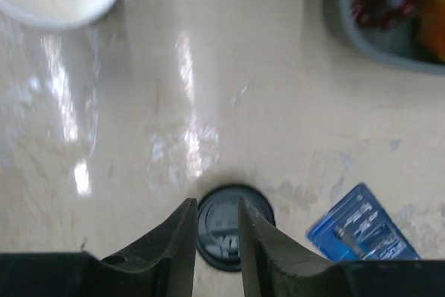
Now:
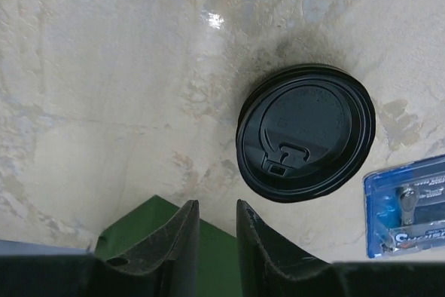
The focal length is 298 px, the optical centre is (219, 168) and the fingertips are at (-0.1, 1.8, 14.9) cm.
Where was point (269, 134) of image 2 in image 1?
[214, 233]
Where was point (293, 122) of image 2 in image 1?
[224, 220]
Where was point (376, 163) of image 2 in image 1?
[305, 223]
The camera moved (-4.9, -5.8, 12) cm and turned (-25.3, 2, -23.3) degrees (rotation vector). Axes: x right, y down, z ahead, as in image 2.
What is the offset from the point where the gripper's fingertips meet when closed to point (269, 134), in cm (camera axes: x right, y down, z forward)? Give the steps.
In image 1: (214, 233)
Lens distortion: small
Corrected for the turn = (214, 233) rotated by (25.3, -2, 23.3) degrees = (205, 93)
Shift in x = 205 - 269 = -64 px
Pixels from centre = 205 - 219 = -14 px
Depth = (focal length * move right - pixels from centre * move ahead) / shift = (298 * (-4.9) - (-14) * 12) / (-64) = (-1460.2 - (-168)) / (-64) = -1292.2 / (-64) = 20.2 cm
Right of the camera = (x - centre x) * depth / focal length = (269 - 219) * 20.2 / 298 = 3.4 cm
Down from the camera = (y - centre y) * depth / focal length = (134 - 168) * 20.2 / 298 = -2.3 cm
From the fingertips = (right, down, depth) - fingertips = (3.4, -2.3, 20.2) - (-0.1, 1.8, 14.9) = (3.5, -4.1, 5.3) cm
Between the fingers? no
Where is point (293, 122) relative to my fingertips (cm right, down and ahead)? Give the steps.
In image 1: (224, 220)
Lens distortion: small
Corrected for the turn = (224, 220) rotated by (25.3, -2, 23.3) degrees = (219, 85)
Shift in x = 219 - 293 = -74 px
Pixels from centre = 219 - 219 = 0 px
Depth = (focal length * move right - pixels from centre * move ahead) / shift = (298 * (-4.9) - 0 * 12) / (-74) = (-1460.2 - 0) / (-74) = -1460.2 / (-74) = 19.7 cm
Right of the camera = (x - centre x) * depth / focal length = (293 - 219) * 19.7 / 298 = 4.9 cm
Down from the camera = (y - centre y) * depth / focal length = (122 - 168) * 19.7 / 298 = -3.0 cm
From the fingertips = (right, down, depth) - fingertips = (4.9, -3.0, 19.7) - (-0.1, 1.8, 14.9) = (5.0, -4.8, 4.8) cm
Between the fingers? no
